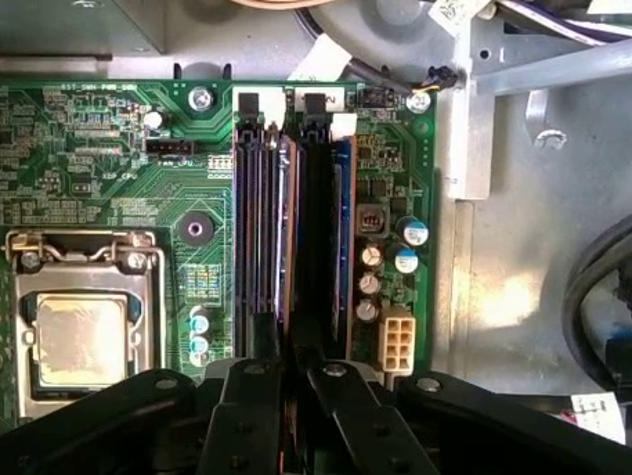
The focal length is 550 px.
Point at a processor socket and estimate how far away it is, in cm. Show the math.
Location: (89, 285)
Edge pixels: (14, 325), (163, 313)
Size in the image = √((163 − 14)² + (325 − 313)²) = 149 px
Real size ≈ 5.0 cm
Depth = focal length × real size ÷ size in the image = 550 × 5.0 ÷ 149 = 18.5 cm
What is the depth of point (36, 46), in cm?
17.0
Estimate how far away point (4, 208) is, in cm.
18.4
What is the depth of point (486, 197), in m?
0.191
